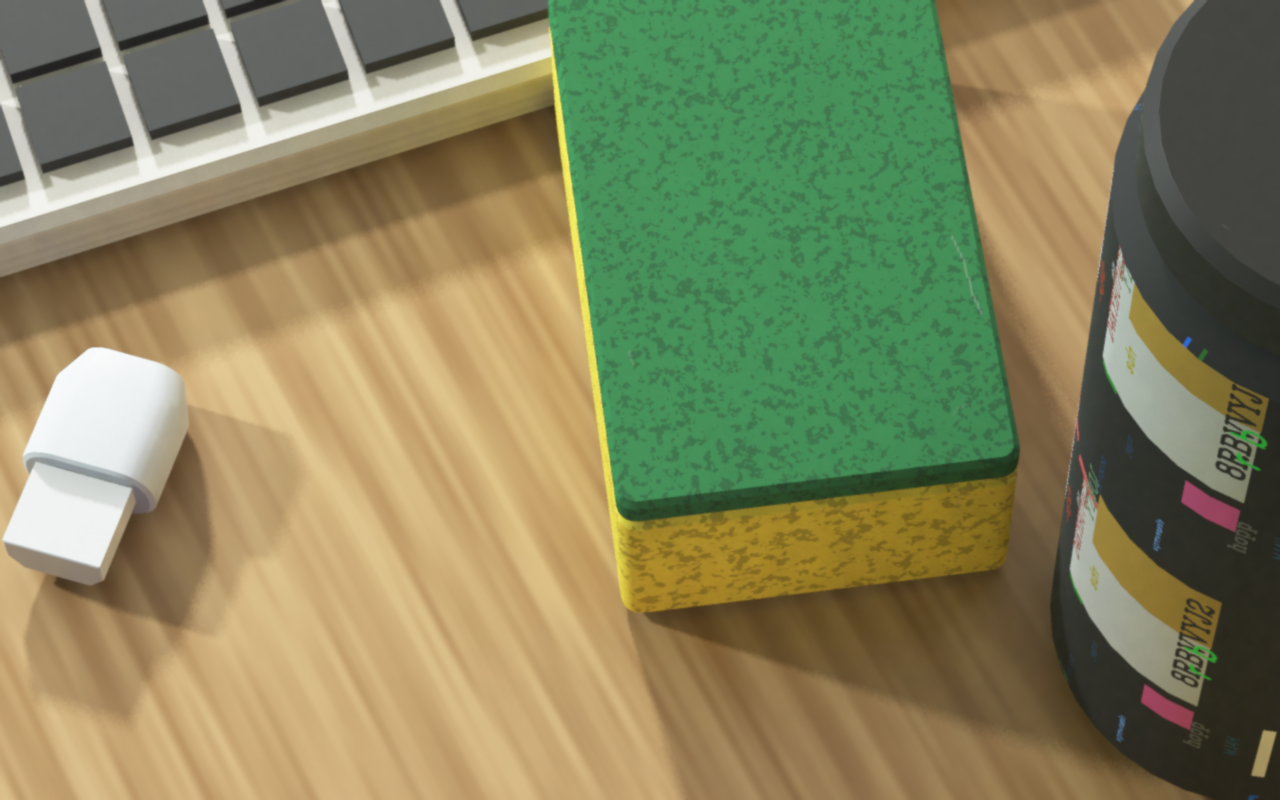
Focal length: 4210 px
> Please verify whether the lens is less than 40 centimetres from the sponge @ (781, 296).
no
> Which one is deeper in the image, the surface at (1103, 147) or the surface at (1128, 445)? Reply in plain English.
My answer is the surface at (1103, 147).
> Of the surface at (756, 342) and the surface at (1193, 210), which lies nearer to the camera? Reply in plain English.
the surface at (1193, 210)
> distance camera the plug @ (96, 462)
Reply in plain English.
It's roughly 68.0 centimetres from the lens.
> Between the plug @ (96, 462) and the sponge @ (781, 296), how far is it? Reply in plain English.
Around 11.5 centimetres.
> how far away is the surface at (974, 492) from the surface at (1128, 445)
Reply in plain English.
Approximately 7.2 centimetres.
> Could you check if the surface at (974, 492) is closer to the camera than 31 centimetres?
no
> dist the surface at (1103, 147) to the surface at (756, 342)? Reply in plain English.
~9.4 centimetres
